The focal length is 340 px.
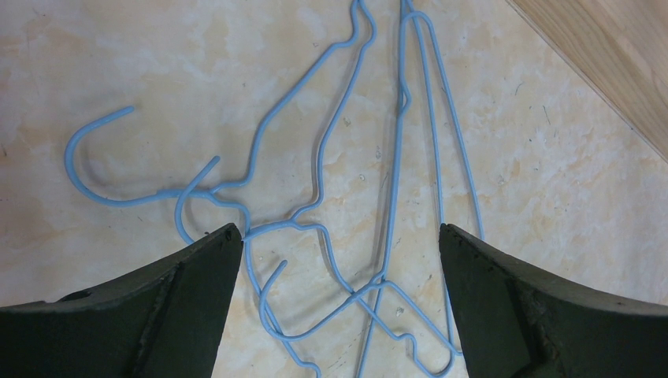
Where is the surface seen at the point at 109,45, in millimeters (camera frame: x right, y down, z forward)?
(-138, -86, 201)

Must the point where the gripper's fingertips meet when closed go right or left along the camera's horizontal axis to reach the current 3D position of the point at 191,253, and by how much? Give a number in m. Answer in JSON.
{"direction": "left", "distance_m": 0.047}

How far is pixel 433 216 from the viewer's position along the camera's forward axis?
12.58 inches

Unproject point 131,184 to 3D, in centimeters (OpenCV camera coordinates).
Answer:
(-13.0, -0.3, 21.1)

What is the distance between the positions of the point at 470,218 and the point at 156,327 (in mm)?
314

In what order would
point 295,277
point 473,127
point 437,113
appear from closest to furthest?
point 295,277 → point 437,113 → point 473,127

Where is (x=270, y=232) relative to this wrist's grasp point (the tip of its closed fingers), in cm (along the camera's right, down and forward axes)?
(-5.1, 1.3, 10.3)

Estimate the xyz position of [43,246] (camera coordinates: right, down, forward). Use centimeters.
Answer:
(-17.1, 3.3, 19.4)

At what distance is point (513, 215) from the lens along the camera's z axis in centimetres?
36.9

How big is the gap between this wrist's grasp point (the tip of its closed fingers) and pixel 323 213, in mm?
122

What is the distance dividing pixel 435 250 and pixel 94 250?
0.269 meters

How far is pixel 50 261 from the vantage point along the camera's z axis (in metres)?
0.196

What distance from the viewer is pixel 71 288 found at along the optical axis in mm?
202

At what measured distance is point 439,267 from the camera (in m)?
0.328

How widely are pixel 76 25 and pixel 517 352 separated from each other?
261mm

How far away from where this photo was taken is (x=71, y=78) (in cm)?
19.4

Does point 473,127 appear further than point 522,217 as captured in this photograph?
No

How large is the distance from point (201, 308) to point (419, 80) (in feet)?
0.861

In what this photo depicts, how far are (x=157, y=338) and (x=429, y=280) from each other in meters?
0.280

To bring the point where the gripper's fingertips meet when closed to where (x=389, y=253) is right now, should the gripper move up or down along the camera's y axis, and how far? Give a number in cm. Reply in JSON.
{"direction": "down", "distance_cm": 3.5}

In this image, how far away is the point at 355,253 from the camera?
28.6 cm

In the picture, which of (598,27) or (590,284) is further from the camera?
(590,284)

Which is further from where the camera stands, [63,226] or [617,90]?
[617,90]

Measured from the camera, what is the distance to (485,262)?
103mm

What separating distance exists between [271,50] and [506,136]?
253 mm

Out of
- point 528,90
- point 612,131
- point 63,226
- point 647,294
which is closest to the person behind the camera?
point 63,226

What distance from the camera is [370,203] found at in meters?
0.289
